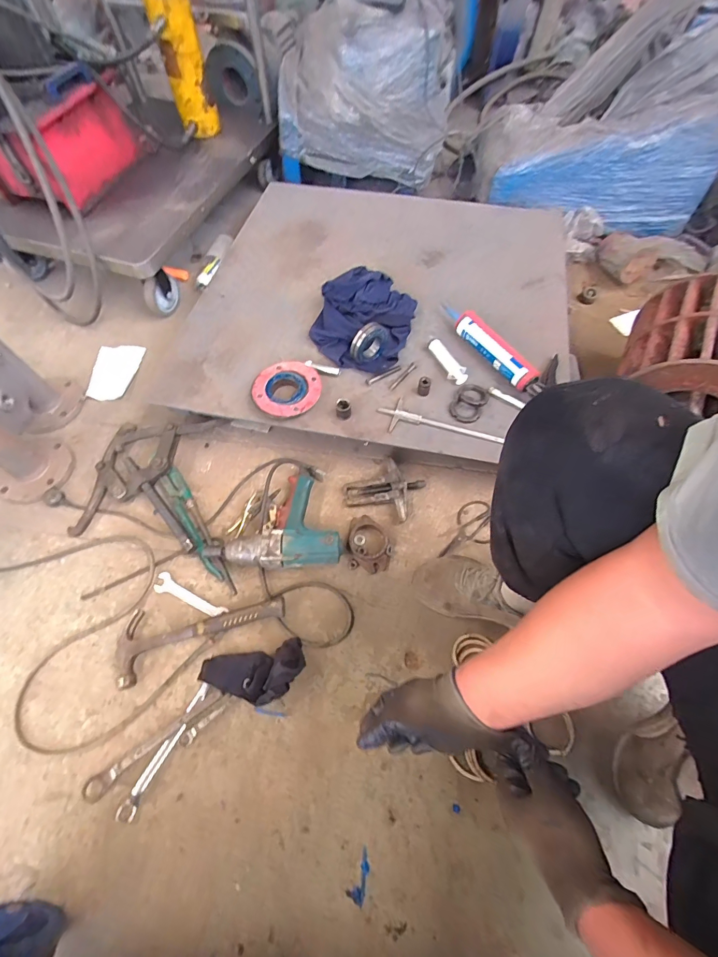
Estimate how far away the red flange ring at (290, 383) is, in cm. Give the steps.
Opposite edges: (250, 389), (322, 389)
True span across the line of sight ~ 16.4 cm
Span in the image = 322 - 250 = 72 px
Focal length ~ 390 px
Depth = focal length * true span / span in the image = 390 * 16.4 / 72 = 88.8 cm
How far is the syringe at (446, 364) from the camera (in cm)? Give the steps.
Opposite edges: (428, 342), (465, 383)
True span across the line of sight ~ 13.5 cm
Span in the image = sqrt((465 - 428)**2 + (383 - 342)**2) = 55 px
Depth = focal length * true span / span in the image = 390 * 13.5 / 55 = 95.7 cm
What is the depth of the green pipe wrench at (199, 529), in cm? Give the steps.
Opposite edges: (166, 472), (237, 593)
True span across the line of sight ~ 30.5 cm
Span in the image = sqrt((237 - 166)**2 + (593 - 472)**2) = 140 px
Depth = focal length * true span / span in the image = 390 * 30.5 / 140 = 85.0 cm
